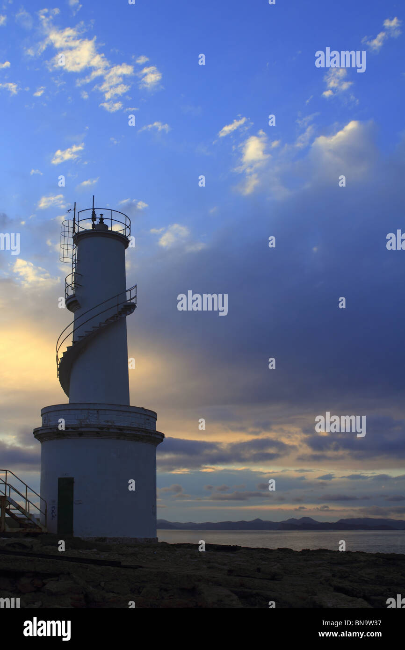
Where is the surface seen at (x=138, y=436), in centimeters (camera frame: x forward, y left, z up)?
(2580, 291, -506)

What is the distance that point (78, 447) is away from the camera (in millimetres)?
24625

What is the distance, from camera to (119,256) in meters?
29.0

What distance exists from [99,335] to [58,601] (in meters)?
16.8

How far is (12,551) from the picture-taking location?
53.1 ft

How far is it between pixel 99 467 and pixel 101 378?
14.7ft

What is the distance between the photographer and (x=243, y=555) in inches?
835

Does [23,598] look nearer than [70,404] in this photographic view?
Yes

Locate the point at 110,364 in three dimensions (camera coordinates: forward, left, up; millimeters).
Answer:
(27469, 4443, -1901)

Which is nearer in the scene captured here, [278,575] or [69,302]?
[278,575]

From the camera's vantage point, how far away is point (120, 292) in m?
28.5

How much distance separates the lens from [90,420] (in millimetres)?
24766

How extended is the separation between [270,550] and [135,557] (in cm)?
805

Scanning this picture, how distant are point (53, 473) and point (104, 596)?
1349cm

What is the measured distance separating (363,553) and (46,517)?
13380 mm

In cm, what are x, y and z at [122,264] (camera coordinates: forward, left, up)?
(2909, 409, 309)

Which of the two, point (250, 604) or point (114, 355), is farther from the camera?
point (114, 355)

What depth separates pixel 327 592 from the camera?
44.3ft

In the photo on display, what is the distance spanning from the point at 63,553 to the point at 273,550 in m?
10.1

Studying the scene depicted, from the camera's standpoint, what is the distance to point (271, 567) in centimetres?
1669

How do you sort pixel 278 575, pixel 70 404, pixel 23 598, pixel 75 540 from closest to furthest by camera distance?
1. pixel 23 598
2. pixel 278 575
3. pixel 75 540
4. pixel 70 404

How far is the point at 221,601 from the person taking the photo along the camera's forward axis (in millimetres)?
12078

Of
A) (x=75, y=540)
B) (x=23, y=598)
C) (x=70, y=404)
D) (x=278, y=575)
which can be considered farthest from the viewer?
(x=70, y=404)
